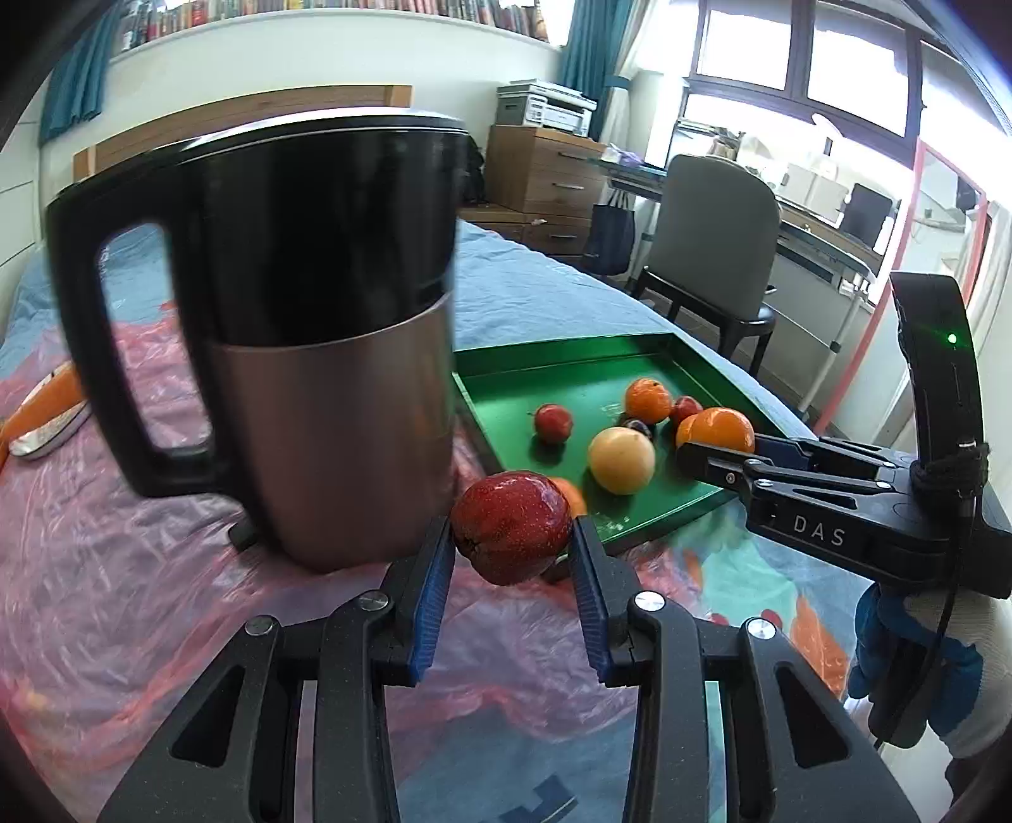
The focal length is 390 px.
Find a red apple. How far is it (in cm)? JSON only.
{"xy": [511, 535], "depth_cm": 10.1}
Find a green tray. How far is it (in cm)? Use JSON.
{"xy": [499, 379], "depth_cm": 37.5}
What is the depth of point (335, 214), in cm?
9.9
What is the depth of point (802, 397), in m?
1.336
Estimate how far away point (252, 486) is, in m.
0.167
